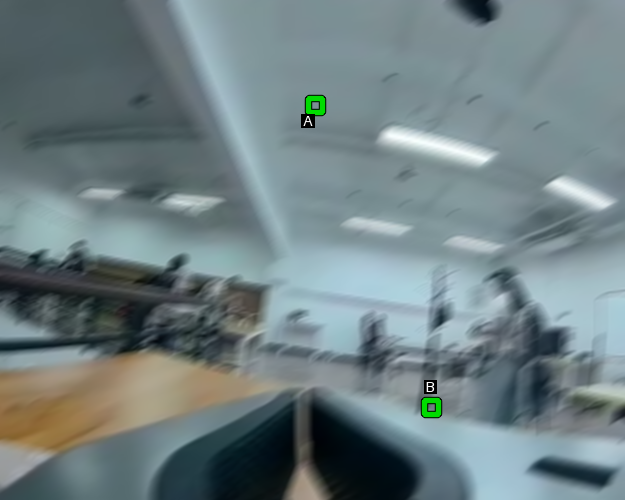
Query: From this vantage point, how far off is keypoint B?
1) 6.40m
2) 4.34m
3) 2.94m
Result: 3
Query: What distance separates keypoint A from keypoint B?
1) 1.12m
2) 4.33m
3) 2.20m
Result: 2
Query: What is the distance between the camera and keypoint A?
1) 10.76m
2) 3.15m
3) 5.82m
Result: 2
